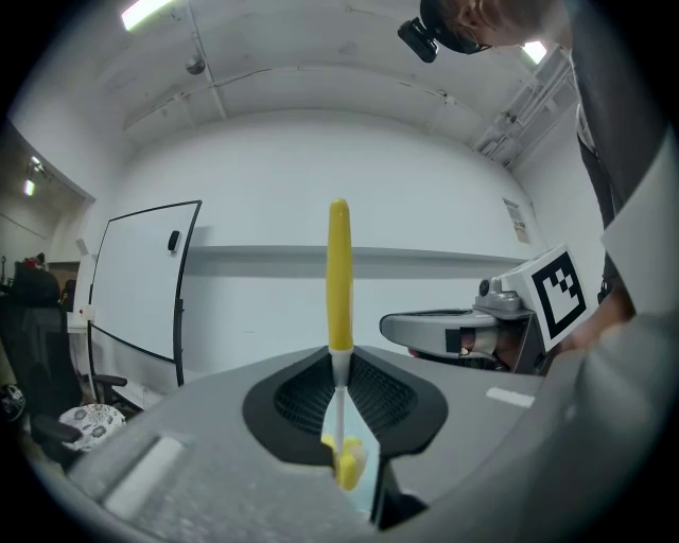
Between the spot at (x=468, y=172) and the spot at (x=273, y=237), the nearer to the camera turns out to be the spot at (x=273, y=237).
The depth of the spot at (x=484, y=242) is 45.7 inches.
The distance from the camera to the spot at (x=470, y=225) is 46.4 inches.
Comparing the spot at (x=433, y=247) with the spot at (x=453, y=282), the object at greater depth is the spot at (x=453, y=282).
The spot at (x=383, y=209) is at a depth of 42.4 inches.
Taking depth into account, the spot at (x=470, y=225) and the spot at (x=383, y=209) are 34.4 inches apart.
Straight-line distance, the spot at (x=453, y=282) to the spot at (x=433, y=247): 17.6 inches.
